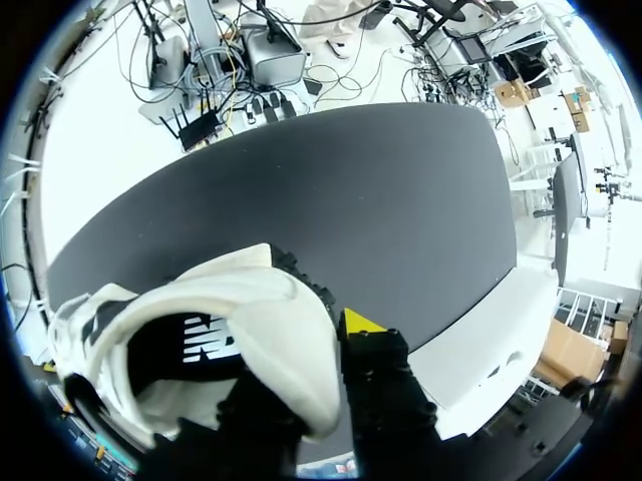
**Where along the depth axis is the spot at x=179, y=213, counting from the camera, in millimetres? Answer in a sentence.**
The depth of the spot at x=179, y=213 is 218 millimetres.

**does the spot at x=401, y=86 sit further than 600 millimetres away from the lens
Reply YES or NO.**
YES.

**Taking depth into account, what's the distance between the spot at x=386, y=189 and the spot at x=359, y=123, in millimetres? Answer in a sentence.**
Measured point to point, the spot at x=386, y=189 and the spot at x=359, y=123 are 100 millimetres apart.

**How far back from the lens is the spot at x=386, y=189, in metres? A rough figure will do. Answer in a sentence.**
In this image, the depth of the spot at x=386, y=189 is roughly 0.27 metres.

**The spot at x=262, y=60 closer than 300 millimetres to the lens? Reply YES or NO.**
NO.

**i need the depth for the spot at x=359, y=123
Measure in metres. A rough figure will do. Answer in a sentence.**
In camera coordinates, the spot at x=359, y=123 has a depth of 0.26 metres.

